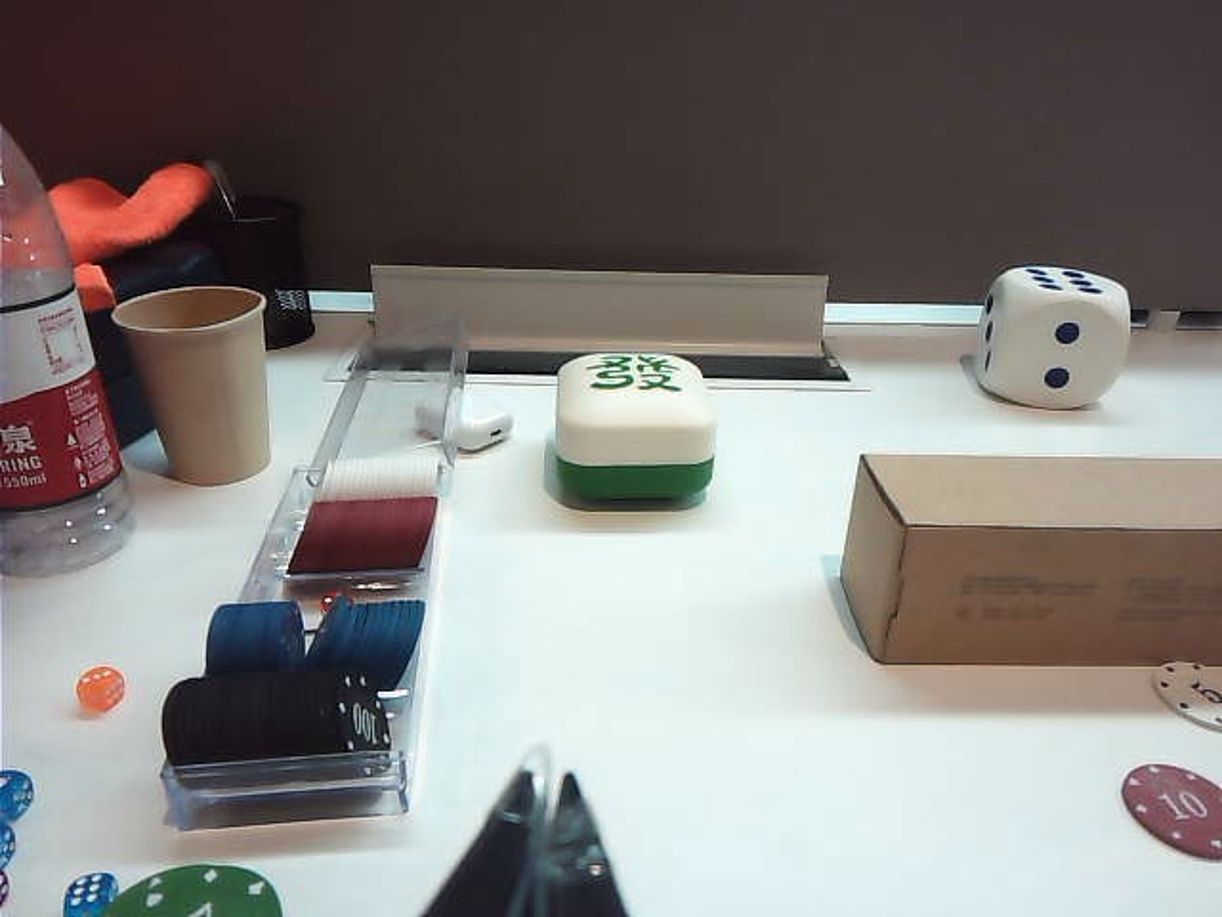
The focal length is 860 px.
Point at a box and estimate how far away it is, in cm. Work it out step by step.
Position in the image: (1043, 556)
Opposite edges: (1030, 666), (1033, 458)
Size in pixels = √((1033 - 1030)² + (666 - 458)²) = 208 px
True size ≈ 9.0 cm
Depth = focal length × true size / size in pixels = 860 × 9.0 / 208 = 37.2 cm
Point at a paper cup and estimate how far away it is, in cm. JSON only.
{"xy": [193, 379], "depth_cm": 44.9}
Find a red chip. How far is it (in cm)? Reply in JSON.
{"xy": [1173, 809], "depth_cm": 29.9}
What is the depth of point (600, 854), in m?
0.279
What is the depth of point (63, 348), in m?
0.373
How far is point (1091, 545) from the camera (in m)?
0.341
